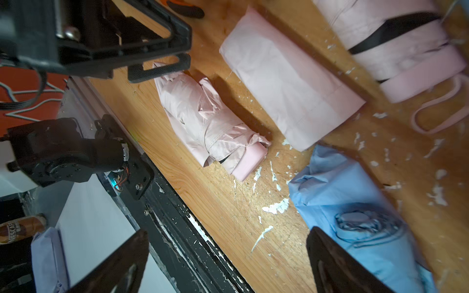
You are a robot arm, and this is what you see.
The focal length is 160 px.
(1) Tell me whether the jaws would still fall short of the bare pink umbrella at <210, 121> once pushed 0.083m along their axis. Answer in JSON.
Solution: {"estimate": true}
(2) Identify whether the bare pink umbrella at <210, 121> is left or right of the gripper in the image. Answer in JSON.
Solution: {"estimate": "left"}
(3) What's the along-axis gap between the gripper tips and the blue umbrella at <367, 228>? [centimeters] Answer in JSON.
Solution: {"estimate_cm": 3.6}
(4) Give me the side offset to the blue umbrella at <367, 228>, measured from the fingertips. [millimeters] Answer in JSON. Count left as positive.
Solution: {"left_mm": -121}
